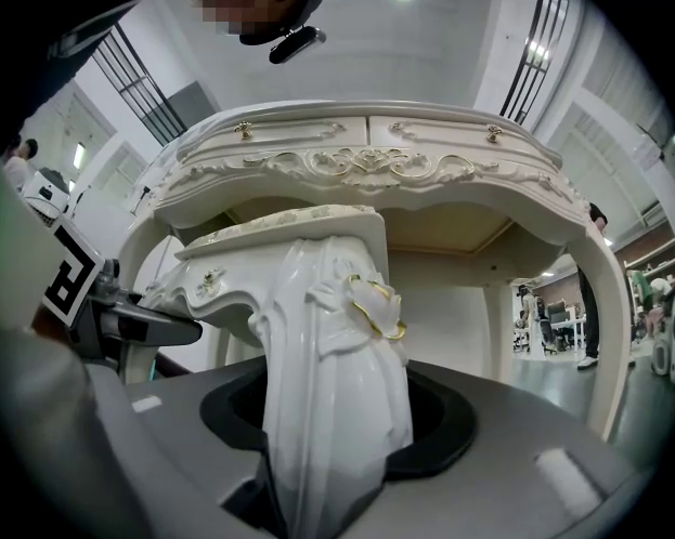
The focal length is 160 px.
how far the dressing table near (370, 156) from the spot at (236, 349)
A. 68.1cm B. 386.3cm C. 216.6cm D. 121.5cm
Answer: A. 68.1cm
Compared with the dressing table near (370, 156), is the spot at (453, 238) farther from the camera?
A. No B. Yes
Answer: B. Yes
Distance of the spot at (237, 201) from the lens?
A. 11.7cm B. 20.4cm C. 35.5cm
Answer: B. 20.4cm
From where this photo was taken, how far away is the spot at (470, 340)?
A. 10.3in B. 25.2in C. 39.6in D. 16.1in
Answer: D. 16.1in
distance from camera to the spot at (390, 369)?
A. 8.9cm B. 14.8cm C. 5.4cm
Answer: C. 5.4cm
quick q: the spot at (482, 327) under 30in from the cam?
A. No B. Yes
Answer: B. Yes
